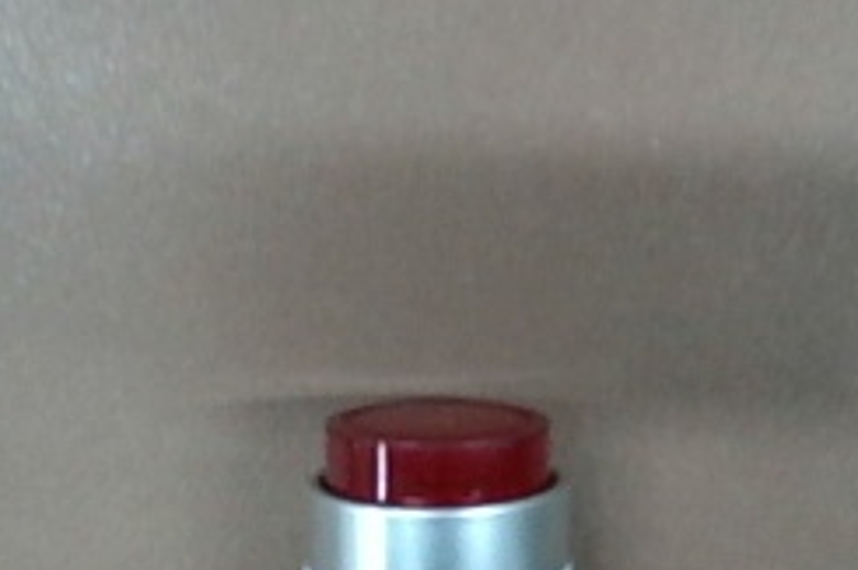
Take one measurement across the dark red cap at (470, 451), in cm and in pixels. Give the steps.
Actual span ~ 2.3 cm
Opposite edges: (327, 451), (548, 451)
Span in pixels = 548 - 327 = 221 px
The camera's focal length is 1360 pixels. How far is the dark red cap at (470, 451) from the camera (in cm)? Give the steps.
Distance from the camera = focal length * actual span / span in pixels = 1360 * 2.3 / 221 = 14.2 cm
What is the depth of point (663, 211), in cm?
15.6
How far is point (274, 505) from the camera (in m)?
0.16
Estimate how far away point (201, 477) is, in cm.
15.5
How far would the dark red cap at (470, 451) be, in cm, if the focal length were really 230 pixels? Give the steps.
Distance from the camera = focal length * actual span / span in pixels = 230 * 2.3 / 221 = 2.4 cm
